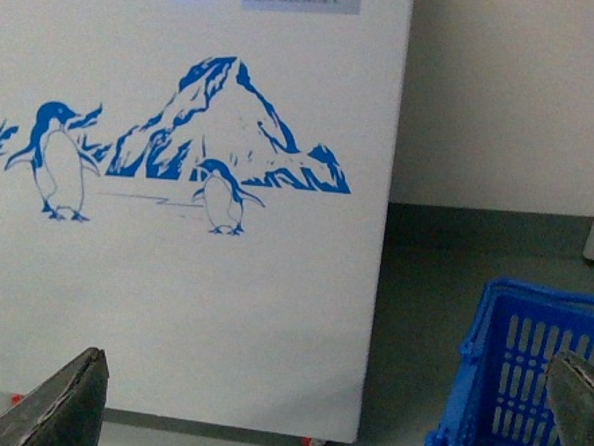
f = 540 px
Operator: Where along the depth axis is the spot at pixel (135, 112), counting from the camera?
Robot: 517 mm
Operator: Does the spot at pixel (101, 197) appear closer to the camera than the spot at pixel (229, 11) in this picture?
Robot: no
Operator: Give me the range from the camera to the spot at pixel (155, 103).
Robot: 510 mm
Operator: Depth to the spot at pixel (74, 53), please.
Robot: 499 mm
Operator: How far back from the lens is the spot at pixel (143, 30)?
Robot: 482 mm
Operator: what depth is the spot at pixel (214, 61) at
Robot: 486 mm
